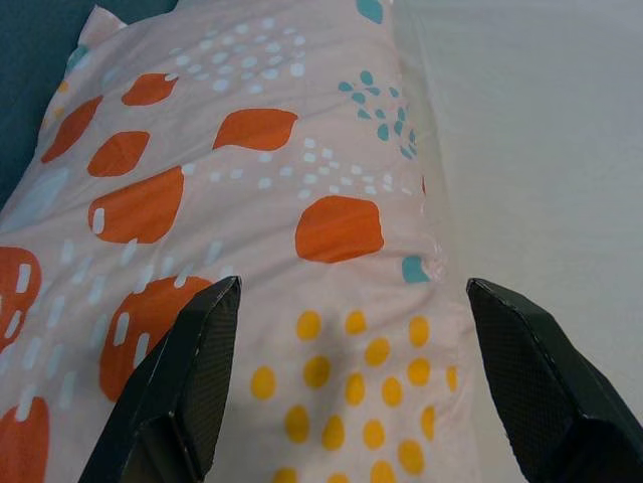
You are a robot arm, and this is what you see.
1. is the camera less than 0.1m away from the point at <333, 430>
no
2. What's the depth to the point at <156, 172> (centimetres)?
27.3cm
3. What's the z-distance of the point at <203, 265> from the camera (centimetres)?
22.4cm
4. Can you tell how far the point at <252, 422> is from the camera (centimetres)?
18.7cm
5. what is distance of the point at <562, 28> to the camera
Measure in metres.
0.483m
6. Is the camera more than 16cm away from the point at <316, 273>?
yes
